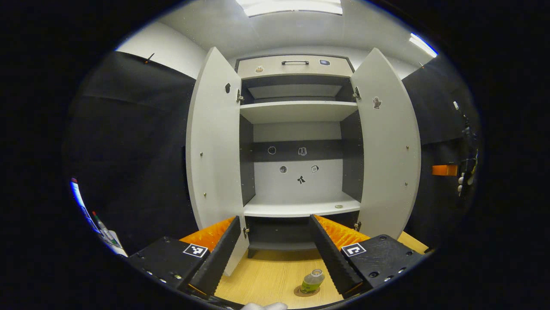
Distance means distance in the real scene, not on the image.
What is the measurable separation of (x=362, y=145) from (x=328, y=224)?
45.9 centimetres

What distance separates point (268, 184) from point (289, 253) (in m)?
0.449

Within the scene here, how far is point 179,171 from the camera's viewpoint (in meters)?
0.802

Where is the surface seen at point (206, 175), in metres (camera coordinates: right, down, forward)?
(-0.149, 0.050, 0.271)

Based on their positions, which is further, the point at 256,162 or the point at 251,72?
the point at 256,162

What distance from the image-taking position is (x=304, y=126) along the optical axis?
2.349 feet

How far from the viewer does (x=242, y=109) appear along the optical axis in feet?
1.615

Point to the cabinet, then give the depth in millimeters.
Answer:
(297,142), 717 millimeters

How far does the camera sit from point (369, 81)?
1.015 ft

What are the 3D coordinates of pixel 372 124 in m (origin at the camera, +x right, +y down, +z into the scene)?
(0.320, -0.113, 0.363)

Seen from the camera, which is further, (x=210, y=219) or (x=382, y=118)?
(x=382, y=118)

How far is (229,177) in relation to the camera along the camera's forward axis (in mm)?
380

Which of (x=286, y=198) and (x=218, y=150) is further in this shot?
(x=286, y=198)

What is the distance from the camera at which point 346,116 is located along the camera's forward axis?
1.871 ft

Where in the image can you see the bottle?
(313, 280)

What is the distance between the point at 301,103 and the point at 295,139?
282 mm

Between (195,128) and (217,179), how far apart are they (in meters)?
0.152

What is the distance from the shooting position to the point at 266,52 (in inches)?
59.95

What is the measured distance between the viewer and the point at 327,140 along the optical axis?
0.703 metres
